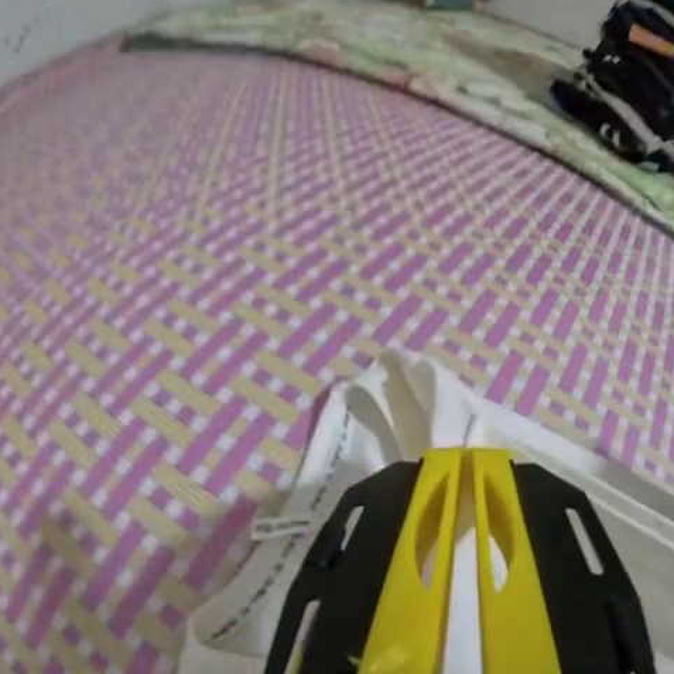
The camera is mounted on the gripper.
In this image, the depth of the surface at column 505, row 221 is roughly 0.469 meters.
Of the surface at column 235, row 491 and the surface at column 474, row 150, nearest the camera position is the surface at column 235, row 491.
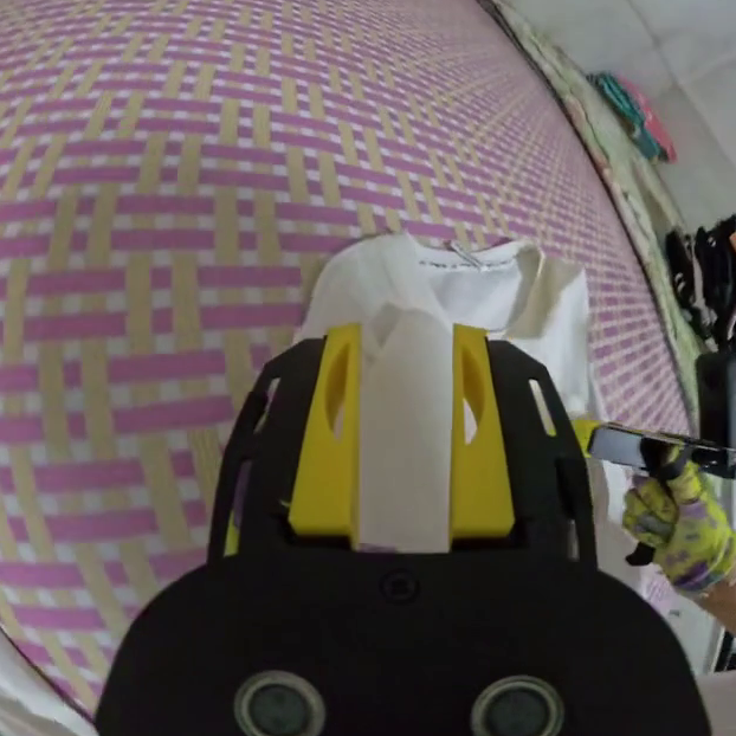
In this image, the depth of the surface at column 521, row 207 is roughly 0.384 meters.
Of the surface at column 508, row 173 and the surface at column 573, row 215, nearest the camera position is the surface at column 508, row 173.
